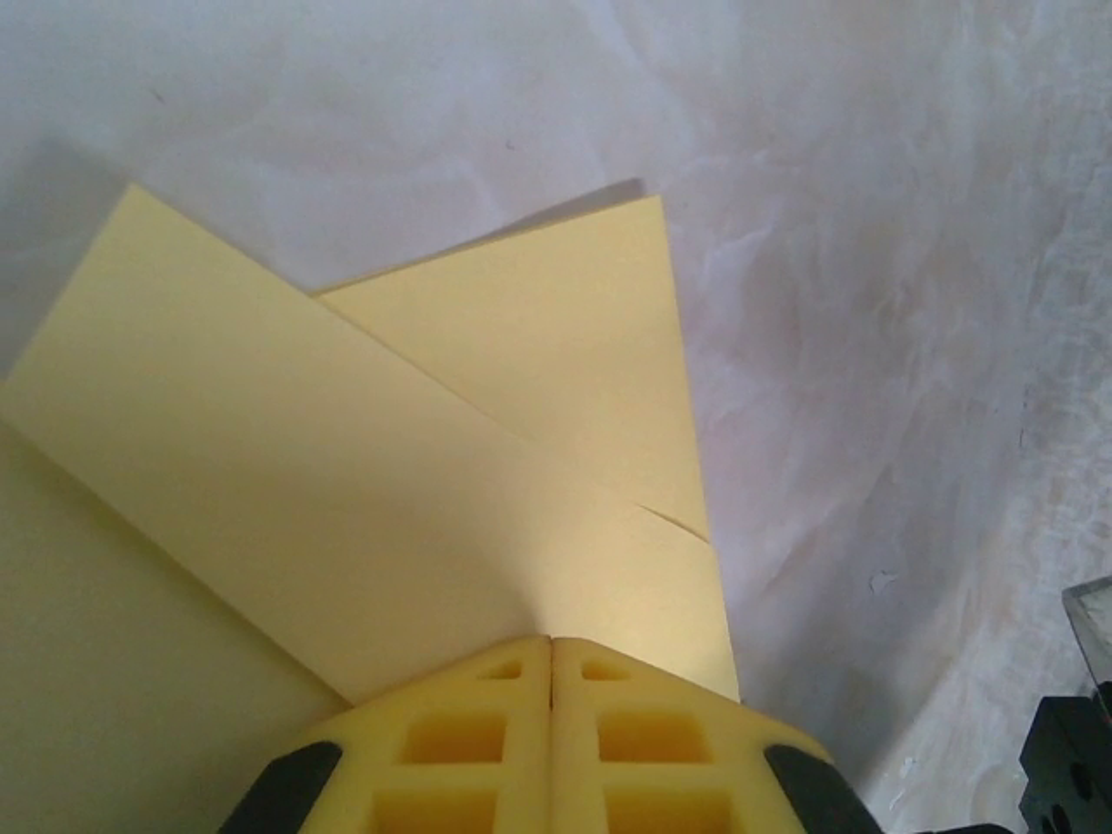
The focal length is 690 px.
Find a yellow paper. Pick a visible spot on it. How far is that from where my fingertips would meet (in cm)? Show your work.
Where the fingertips would meet: at (550, 672), depth ≈ 9.4 cm
Yellow paper: at (391, 534), depth ≈ 7.8 cm
Ahead = object depth − fingertip depth = 7.8 − 9.4 = -1.6 cm
Right of the fingertips ≈ -1.8 cm
Down from the fingertips ≈ -2.2 cm
Distance = √(ahead² + right² + down²) = √((-1.6)² + (-1.8)² + (-2.2)²) = 3.3 cm
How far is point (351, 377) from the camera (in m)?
0.072
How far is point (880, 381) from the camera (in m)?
0.158
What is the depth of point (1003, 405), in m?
0.223
